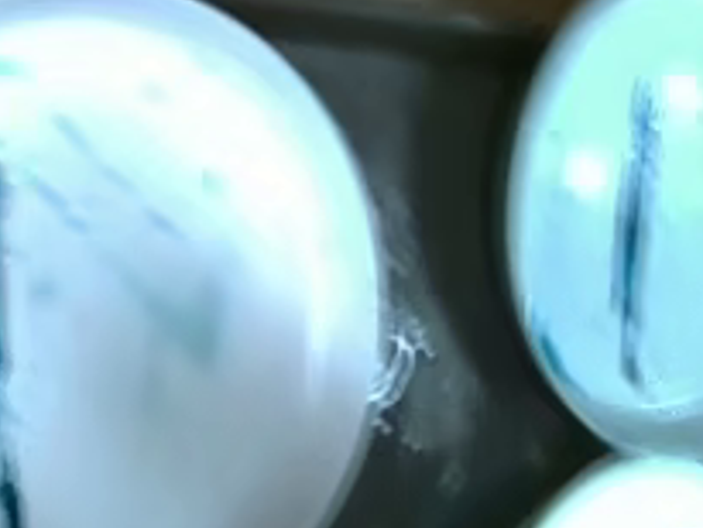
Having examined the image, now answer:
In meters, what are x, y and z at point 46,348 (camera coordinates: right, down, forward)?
(-0.085, 0.024, 0.302)

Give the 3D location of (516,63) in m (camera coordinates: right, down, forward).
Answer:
(0.055, -0.071, 0.411)

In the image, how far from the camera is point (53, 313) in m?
0.303

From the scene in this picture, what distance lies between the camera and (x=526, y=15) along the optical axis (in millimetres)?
418

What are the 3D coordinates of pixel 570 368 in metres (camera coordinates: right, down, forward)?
(0.074, 0.036, 0.424)

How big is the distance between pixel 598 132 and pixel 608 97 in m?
0.012

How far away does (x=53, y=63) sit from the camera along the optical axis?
0.959ft

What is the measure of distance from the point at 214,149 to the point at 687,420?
22.8cm

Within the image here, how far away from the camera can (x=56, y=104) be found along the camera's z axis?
29.8 cm

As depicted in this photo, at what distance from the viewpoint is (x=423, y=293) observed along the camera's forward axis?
0.388 meters

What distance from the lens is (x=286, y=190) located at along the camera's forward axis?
0.342 metres

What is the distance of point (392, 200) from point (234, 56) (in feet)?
0.283

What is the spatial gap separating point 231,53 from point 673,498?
0.248 meters

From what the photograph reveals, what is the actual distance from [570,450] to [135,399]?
0.181 metres

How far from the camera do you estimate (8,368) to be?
0.968ft

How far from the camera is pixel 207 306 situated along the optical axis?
334 millimetres

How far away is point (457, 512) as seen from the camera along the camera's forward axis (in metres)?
0.401
